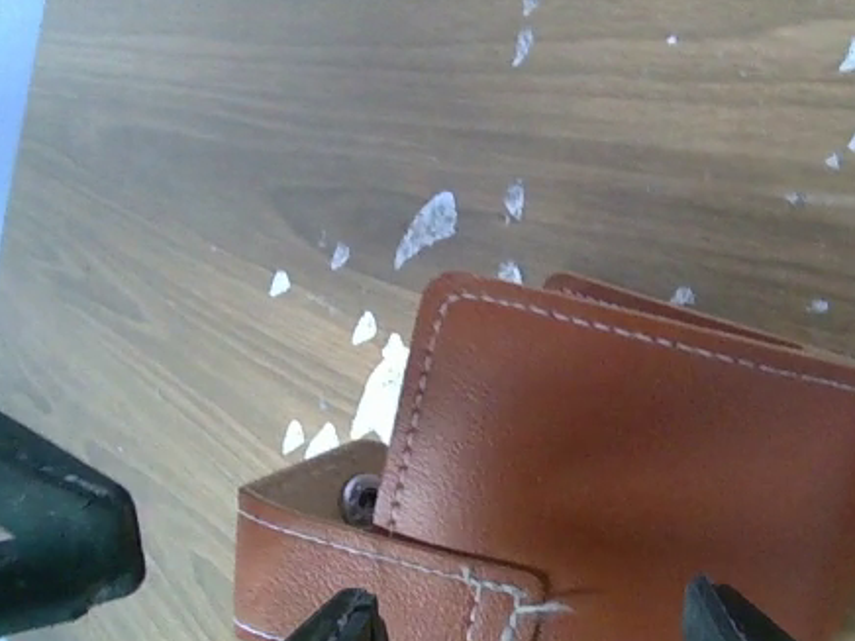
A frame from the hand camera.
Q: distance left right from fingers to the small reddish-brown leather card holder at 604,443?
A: Right: 1.0 centimetres
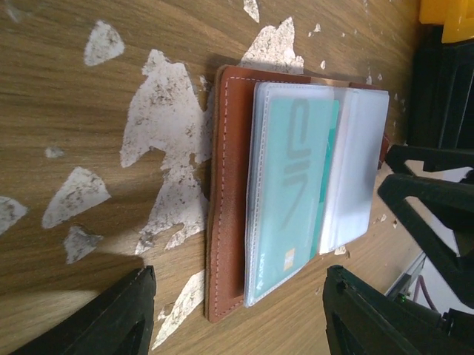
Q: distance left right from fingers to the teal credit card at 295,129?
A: Right: 2.3 centimetres
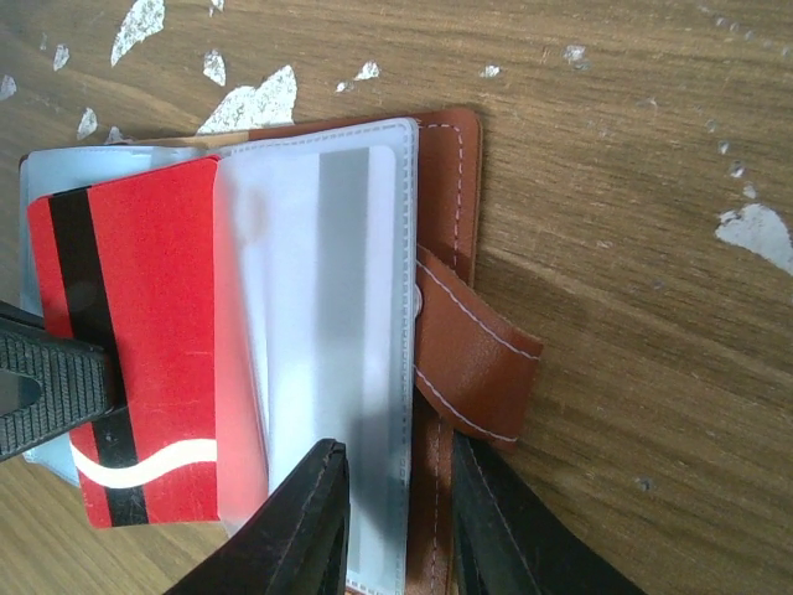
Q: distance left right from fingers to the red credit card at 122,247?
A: Left: 6.8 centimetres
